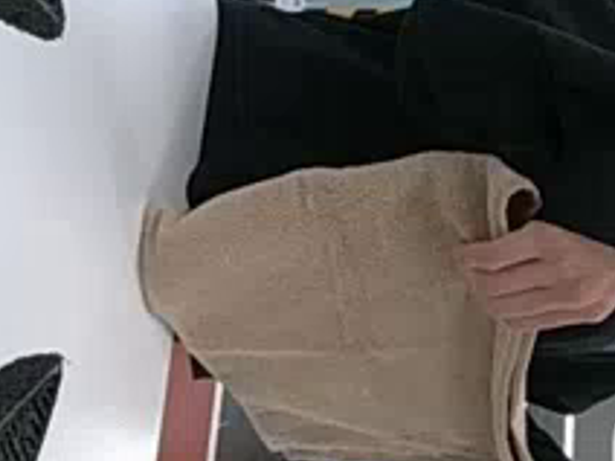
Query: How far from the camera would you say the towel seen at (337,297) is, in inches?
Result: 19.0 inches.
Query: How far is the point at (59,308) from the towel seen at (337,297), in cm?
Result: 19.7 centimetres.
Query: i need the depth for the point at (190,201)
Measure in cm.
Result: 58.3 centimetres.
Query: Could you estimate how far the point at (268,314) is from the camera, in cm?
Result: 50.1 centimetres.
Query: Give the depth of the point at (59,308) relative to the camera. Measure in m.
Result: 0.409 metres.
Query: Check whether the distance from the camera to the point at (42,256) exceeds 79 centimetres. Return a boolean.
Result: False
